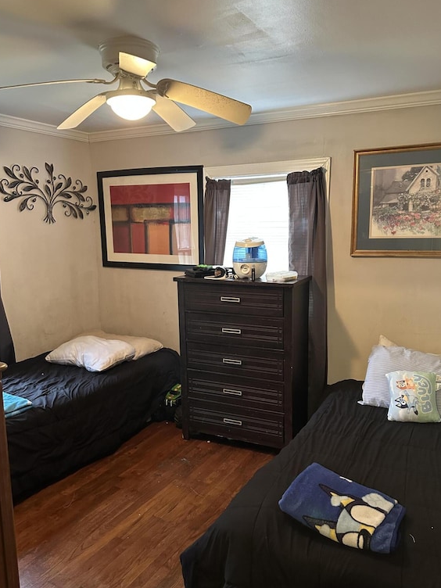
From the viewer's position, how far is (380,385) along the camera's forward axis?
280cm

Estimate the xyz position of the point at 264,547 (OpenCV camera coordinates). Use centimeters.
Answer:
(16, 92, 165)

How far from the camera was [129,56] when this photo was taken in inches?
72.2

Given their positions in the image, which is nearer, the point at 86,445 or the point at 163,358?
the point at 86,445

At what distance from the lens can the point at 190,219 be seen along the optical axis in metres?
3.80

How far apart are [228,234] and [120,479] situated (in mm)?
1958

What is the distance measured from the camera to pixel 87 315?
4311 mm

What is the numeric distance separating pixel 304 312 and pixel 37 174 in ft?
7.76

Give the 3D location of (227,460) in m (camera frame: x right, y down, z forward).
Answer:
(0.05, 1.13, 3.11)

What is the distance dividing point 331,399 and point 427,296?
0.95m

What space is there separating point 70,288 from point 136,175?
115 centimetres

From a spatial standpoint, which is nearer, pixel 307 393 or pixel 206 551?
pixel 206 551

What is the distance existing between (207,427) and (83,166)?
2504 mm

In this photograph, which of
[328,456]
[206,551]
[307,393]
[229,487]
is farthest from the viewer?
[307,393]

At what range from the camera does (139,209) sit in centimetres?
402

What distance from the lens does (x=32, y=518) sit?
99.0 inches

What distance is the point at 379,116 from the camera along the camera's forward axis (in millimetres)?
3075

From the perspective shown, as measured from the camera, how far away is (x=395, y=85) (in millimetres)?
2727

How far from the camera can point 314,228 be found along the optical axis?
3.25m

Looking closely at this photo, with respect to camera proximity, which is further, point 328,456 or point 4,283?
point 4,283

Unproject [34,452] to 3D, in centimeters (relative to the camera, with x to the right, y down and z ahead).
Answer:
(-111, 94, 274)

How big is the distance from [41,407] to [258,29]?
237 centimetres

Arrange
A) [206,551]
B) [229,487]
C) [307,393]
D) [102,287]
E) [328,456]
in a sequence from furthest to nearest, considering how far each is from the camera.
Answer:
[102,287] > [307,393] > [229,487] > [328,456] > [206,551]
